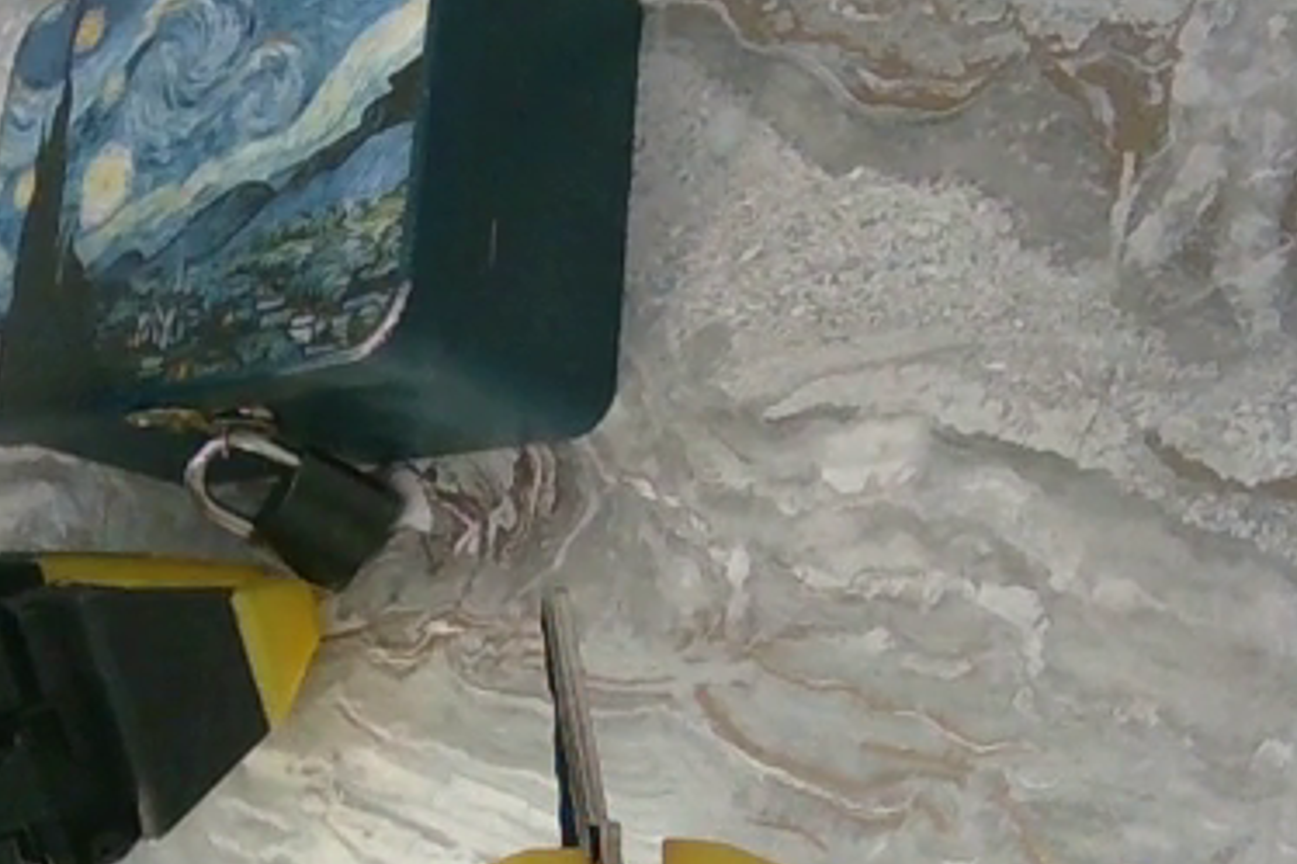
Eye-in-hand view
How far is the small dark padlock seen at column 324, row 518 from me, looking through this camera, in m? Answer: Seen from the camera, the small dark padlock seen at column 324, row 518 lies at a depth of 0.332 m.
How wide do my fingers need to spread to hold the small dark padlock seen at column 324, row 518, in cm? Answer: Side to side, the width of the small dark padlock seen at column 324, row 518 is about 2.6 cm.
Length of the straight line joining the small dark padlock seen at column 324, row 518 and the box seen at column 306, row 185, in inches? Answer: The distance separating the small dark padlock seen at column 324, row 518 and the box seen at column 306, row 185 is roughly 3.4 in.
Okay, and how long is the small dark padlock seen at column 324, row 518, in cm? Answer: The longest measurement of the small dark padlock seen at column 324, row 518 is around 5.0 cm.
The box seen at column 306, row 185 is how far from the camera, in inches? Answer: From the lens, the box seen at column 306, row 185 is about 11.5 in away.
